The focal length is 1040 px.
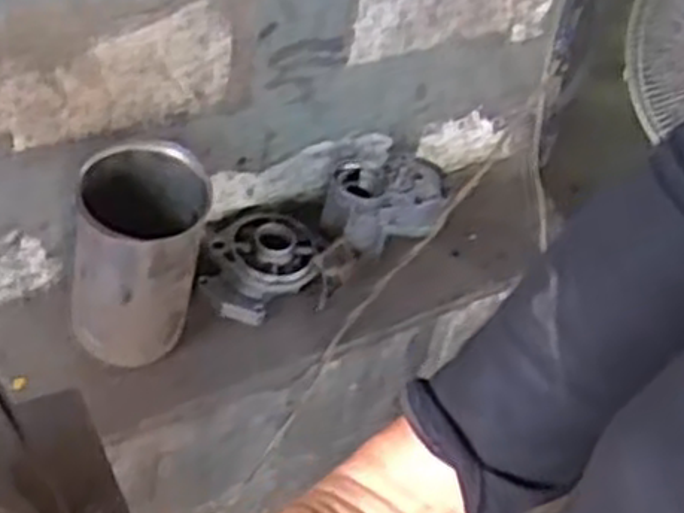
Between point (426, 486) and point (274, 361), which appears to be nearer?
point (426, 486)

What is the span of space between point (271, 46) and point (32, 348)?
1.302 feet

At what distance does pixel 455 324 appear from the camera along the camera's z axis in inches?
48.08

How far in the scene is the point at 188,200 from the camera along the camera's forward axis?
3.168 feet

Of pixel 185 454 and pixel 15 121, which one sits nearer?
pixel 15 121

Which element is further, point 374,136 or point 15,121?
point 374,136

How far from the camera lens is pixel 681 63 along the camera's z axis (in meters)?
1.477

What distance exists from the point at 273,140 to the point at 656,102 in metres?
0.634

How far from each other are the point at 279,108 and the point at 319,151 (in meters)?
0.098

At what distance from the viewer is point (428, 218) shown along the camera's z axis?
117.7 cm

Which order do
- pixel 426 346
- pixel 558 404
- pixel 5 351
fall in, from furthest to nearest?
pixel 426 346 → pixel 5 351 → pixel 558 404

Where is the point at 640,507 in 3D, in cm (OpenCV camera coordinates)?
(9.3, 7.8, 33.2)

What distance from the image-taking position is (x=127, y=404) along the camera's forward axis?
1.008m

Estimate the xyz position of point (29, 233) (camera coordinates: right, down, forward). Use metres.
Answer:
(-0.311, -0.023, 1.017)

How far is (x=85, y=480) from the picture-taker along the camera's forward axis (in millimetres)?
649

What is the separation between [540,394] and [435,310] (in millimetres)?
729

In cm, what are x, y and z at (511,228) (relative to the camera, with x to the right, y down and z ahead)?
(20.7, -3.4, 129.3)

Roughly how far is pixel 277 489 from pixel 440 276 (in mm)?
316

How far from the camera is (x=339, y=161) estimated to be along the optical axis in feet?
3.994

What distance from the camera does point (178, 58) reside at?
3.246 feet

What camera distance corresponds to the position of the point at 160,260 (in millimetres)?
930

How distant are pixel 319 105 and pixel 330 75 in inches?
1.40

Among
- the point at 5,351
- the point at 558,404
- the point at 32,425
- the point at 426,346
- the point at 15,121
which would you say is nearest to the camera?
the point at 558,404
